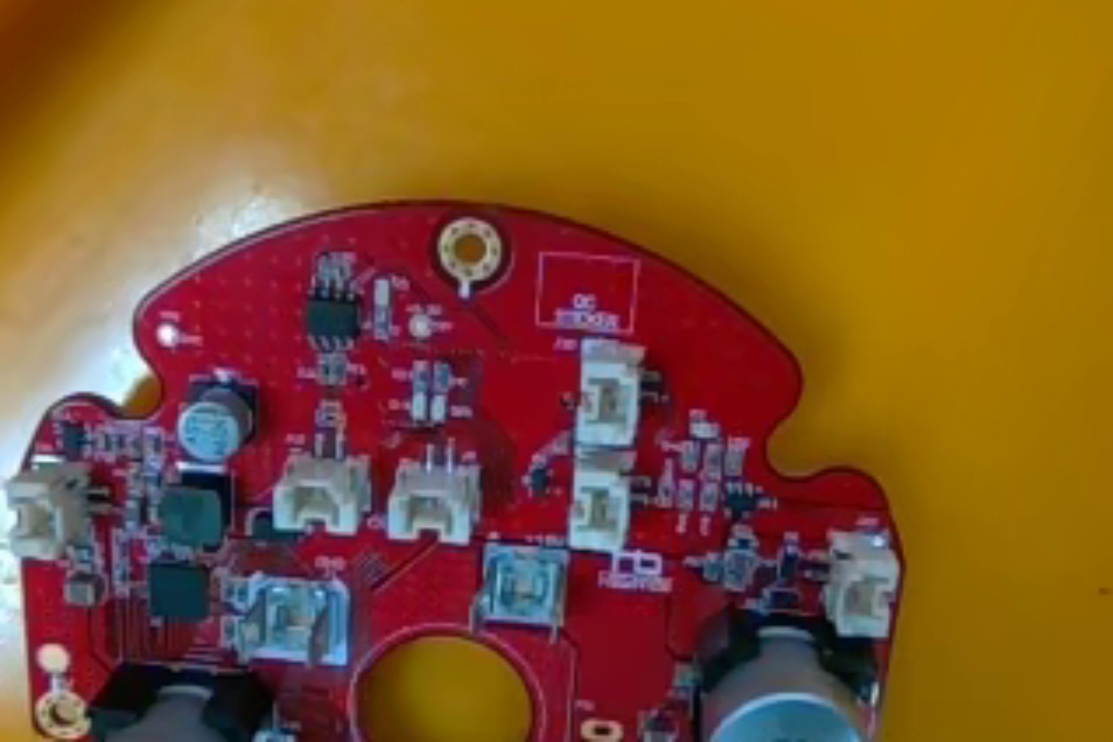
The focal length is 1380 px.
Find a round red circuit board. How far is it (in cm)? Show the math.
Location: (456, 600)
Opposite edges: (19, 472), (880, 720)
Size in the image = sqrt((880 - 19)^2 + (720 - 472)^2) = 896 px
Physical size: about 8.9 cm
Depth = focal length * physical size / size in the image = 1380 * 8.9 / 896 = 13.7 cm
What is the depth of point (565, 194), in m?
0.14
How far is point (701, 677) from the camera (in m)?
0.14
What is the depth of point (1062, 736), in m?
0.15
